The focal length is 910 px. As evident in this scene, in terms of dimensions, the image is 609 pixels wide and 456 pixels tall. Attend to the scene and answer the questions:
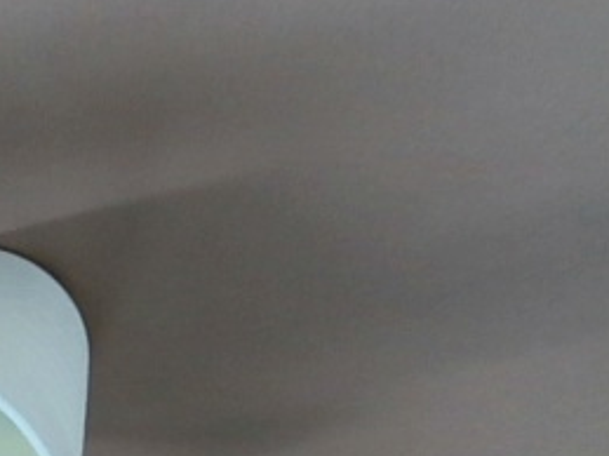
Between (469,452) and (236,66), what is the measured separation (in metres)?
0.126

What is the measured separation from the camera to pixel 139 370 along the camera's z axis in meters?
0.247

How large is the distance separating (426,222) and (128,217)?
77 millimetres

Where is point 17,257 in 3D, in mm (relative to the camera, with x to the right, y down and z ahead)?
(-76, 8, 234)

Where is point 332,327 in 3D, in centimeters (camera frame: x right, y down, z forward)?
(0.7, 2.7, 24.7)

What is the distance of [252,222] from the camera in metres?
0.236

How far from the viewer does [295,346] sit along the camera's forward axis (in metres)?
0.248

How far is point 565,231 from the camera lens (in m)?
0.243

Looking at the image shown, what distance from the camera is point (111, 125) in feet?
0.741

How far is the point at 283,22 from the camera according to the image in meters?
0.222

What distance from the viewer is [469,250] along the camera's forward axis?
243 mm

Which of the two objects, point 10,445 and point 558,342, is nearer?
point 10,445

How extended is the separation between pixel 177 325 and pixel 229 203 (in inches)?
1.46

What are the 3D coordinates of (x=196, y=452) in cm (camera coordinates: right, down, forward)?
(-3.1, 6.4, 25.6)

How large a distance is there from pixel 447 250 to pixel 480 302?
1.7cm

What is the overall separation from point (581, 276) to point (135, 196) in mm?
118

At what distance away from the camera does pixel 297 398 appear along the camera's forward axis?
0.253 meters

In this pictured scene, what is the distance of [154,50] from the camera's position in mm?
221

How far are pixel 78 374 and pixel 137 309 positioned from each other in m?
0.036
